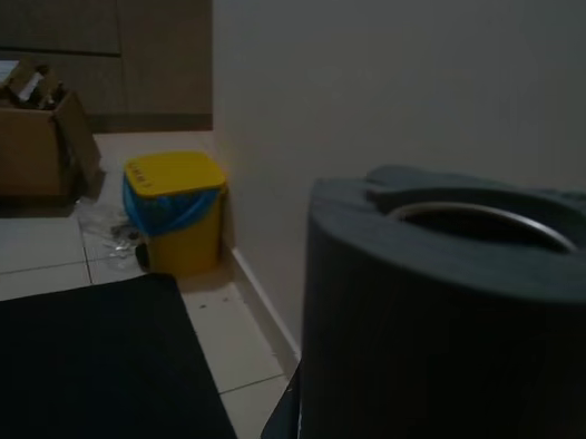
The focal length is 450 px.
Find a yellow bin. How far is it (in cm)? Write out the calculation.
Pixel: (176, 210)
Endpoints: (126, 213), (223, 213)
Size in pixels = 223 - 126 = 97 px
Physical size ≈ 22.7 cm
Distance from the camera = focal length × physical size / size in pixels = 450 × 22.7 / 97 = 105.3 cm
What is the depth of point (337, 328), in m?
0.078
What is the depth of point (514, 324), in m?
0.072
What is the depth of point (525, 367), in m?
0.076
